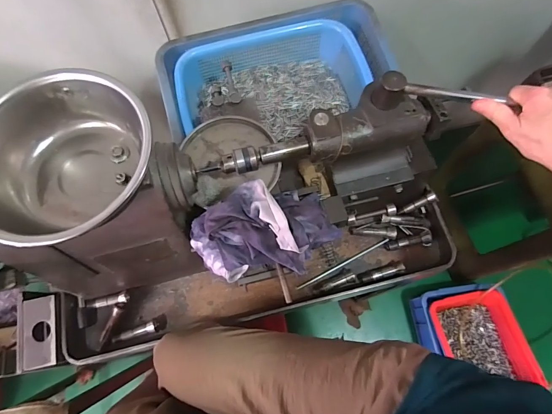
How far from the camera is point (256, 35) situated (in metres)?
0.650

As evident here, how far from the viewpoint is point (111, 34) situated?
711 millimetres

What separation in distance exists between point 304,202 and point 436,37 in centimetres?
80.7

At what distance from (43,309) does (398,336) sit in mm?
1100

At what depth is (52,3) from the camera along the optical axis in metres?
0.619

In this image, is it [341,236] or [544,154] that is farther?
[341,236]

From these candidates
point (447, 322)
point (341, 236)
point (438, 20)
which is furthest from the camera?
point (447, 322)

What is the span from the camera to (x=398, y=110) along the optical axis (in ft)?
1.380

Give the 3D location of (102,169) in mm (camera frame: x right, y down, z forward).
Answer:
(-201, -44, 386)

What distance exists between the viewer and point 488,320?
1115 millimetres

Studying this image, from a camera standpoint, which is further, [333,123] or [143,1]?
[143,1]

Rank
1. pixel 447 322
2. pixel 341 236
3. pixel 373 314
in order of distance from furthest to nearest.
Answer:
pixel 373 314
pixel 447 322
pixel 341 236

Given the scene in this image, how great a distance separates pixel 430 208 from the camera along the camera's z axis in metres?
0.628

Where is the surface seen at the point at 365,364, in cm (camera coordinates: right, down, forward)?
(11.4, 20.0, 42.3)

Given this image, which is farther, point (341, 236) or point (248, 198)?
point (341, 236)

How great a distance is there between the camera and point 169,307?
59.8 cm

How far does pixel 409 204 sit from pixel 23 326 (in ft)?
2.338

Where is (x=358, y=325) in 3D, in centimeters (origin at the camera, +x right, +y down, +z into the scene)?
(29.9, 42.9, 120.7)

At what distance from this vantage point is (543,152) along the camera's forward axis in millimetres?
344

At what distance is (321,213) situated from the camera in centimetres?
40.4

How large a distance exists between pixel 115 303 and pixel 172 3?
59.6 cm

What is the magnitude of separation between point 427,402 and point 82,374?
1201 millimetres

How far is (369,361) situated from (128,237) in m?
0.348
